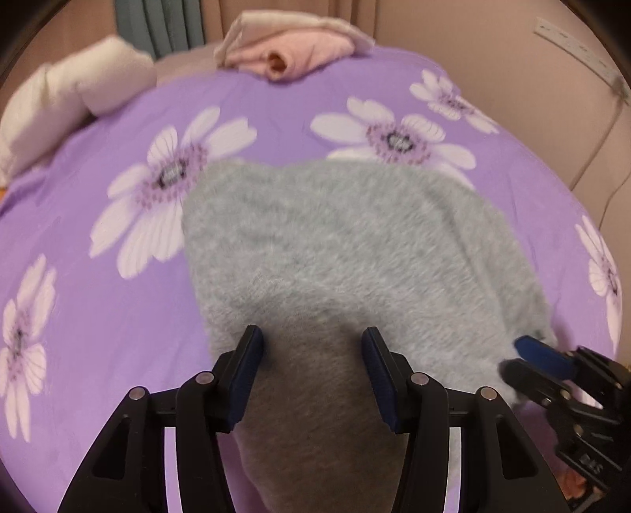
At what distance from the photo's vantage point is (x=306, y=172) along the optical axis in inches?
6.28

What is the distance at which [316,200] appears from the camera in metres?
0.151

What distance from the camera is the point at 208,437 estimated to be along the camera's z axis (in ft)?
0.165

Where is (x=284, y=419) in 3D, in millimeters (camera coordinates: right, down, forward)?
(-14, 69, 99)

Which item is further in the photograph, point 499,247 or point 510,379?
point 499,247

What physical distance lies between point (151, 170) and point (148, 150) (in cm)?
6.1

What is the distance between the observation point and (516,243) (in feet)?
0.468

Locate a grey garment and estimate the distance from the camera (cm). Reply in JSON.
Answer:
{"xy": [355, 245], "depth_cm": 14.6}

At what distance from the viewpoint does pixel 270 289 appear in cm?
12.8

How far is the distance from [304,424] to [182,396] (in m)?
0.058

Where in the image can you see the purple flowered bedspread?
(99,336)

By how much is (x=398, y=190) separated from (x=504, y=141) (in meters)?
0.417

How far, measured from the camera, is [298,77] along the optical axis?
1.061ft

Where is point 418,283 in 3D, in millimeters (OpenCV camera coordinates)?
(64, 7, 142)

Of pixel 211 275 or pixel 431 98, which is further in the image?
pixel 431 98

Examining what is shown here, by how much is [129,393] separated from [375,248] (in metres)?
0.147

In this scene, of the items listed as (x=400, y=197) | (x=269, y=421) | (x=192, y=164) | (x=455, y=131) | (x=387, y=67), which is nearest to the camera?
(x=269, y=421)

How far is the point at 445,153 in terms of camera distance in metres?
0.271

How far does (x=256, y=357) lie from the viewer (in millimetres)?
105
